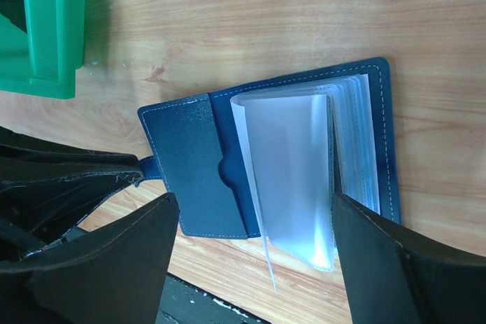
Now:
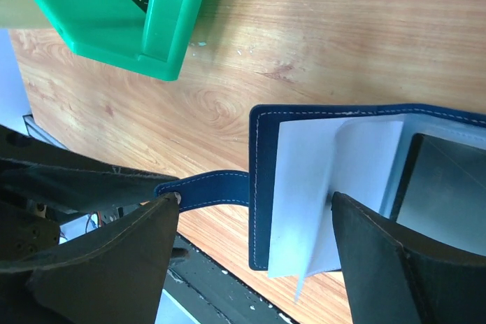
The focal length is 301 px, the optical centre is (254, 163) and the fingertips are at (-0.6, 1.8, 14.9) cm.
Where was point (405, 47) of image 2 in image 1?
[232, 37]
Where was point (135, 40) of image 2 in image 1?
[28, 67]
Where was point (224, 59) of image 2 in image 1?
[115, 73]
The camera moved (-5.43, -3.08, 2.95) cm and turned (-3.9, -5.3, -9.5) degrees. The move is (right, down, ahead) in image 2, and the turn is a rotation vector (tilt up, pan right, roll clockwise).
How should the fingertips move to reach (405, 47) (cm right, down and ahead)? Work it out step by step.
Match in image 1: (232, 37)
Lens distortion: small
Corrected for the turn = (232, 37) rotated by (3.9, 5.3, 9.5) degrees = (283, 12)
Parallax in x = 283 − 405 = -122 px
Pixels from centre = 283 − 254 = 29 px
Depth = (focal length × move right − pixels from centre × move ahead) / parallax = (301 × (-5.43) − 29 × 2.95) / (-122) = (-1634.43 − 85.55) / (-122) = -1719.98 / (-122) = 14.1 cm
Right of the camera = (x − centre x) × depth / focal length = (405 − 254) × 14.1 / 301 = 7.1 cm
Down from the camera = (y − centre y) × depth / focal length = (47 − 163) × 14.1 / 301 = -5.4 cm
From the fingertips = (right, down, depth) − fingertips = (7.1, -5.4, 14.1) − (-0.6, 1.8, 14.9) = (7.7, -7.2, -0.8) cm
Between the fingers? no
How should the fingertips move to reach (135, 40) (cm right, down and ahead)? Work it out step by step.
Match in image 1: (28, 67)
Lens distortion: small
Corrected for the turn = (28, 67) rotated by (3.9, 5.3, 9.5) degrees = (83, 18)
Parallax in x = 83 − 135 = -52 px
Pixels from centre = 83 − 254 = -171 px
Depth = (focal length × move right − pixels from centre × move ahead) / parallax = (301 × (-5.43) − (-171) × 2.95) / (-52) = (-1634.43 − (-504.45)) / (-52) = -1129.98 / (-52) = 21.7 cm
Right of the camera = (x − centre x) × depth / focal length = (135 − 254) × 21.7 / 301 = -8.6 cm
Down from the camera = (y − centre y) × depth / focal length = (40 − 163) × 21.7 / 301 = -8.9 cm
From the fingertips = (right, down, depth) − fingertips = (-8.6, -8.9, 21.7) − (-0.6, 1.8, 14.9) = (-8.0, -10.7, 6.8) cm
Between the fingers? no
